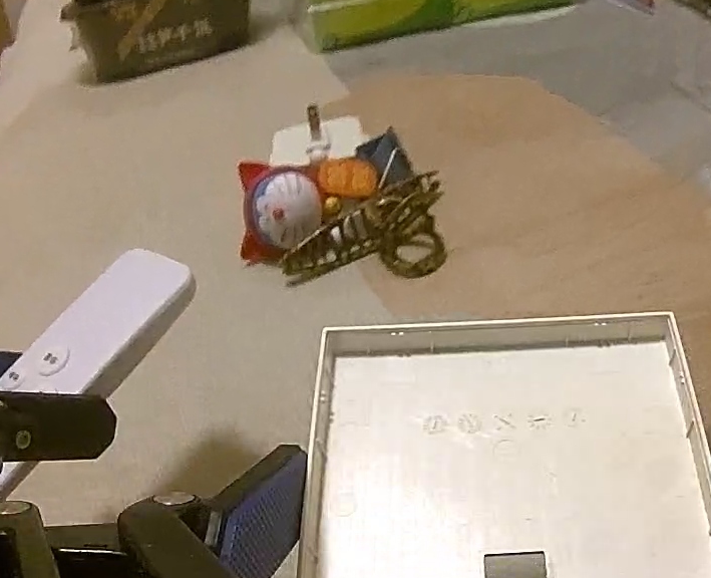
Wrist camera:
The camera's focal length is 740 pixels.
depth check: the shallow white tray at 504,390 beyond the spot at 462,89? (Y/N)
N
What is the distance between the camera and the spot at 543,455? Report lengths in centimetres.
13.6 centimetres
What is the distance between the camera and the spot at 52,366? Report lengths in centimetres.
21.3 centimetres
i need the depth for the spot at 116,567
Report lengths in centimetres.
9.0 centimetres
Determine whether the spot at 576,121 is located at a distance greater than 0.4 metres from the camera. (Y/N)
Y
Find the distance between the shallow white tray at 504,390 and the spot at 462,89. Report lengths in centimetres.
43.3 centimetres
